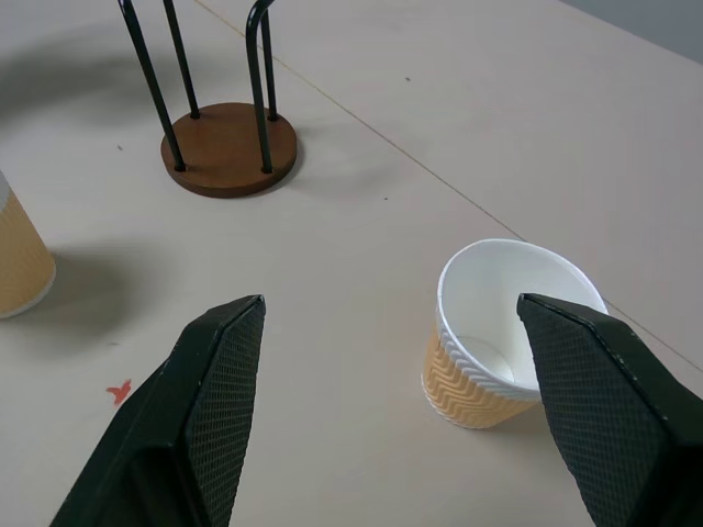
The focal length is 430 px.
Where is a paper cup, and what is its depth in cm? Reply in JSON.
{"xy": [479, 378], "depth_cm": 17.8}
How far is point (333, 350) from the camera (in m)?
0.252
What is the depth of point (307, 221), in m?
0.309
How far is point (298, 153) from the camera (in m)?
0.351
